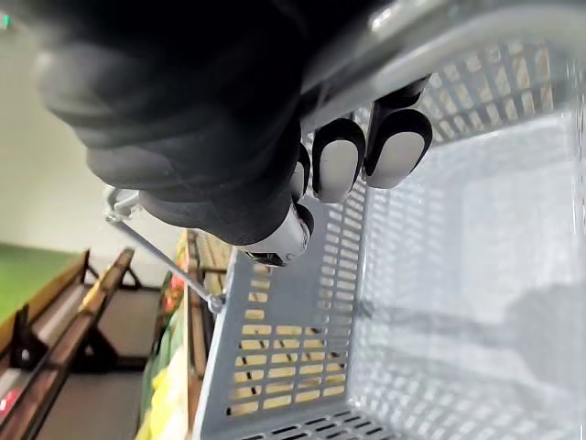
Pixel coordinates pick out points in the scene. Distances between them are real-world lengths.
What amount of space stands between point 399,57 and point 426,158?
0.267m

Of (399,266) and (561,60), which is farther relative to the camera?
(399,266)

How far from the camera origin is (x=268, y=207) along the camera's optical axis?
0.073 m

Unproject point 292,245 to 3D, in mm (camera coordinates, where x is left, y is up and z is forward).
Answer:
(-3, -6, 108)

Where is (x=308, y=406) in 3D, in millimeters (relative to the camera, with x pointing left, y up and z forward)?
(-22, -166, 260)

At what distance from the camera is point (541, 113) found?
0.732 ft

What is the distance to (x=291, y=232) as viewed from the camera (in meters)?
0.098

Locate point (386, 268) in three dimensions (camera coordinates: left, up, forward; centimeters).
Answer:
(-11.6, -4.3, 31.5)

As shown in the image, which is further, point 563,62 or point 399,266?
point 399,266

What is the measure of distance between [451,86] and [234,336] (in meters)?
0.268

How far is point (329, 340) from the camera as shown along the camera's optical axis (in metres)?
0.289

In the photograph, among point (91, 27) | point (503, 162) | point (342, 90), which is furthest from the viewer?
point (503, 162)

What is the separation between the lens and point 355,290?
1.071 feet

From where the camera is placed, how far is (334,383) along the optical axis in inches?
11.32

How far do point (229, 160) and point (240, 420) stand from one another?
0.772 ft

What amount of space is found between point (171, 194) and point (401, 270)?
29.0 centimetres

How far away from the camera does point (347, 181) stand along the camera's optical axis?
10.6cm

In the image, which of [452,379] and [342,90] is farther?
[452,379]

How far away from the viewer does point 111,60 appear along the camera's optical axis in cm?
4.2

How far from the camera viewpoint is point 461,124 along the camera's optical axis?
0.832 feet

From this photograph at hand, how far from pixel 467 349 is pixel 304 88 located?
27.9 cm

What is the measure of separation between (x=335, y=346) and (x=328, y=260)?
0.093m

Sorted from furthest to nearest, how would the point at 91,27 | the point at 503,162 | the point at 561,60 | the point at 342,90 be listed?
1. the point at 503,162
2. the point at 561,60
3. the point at 342,90
4. the point at 91,27
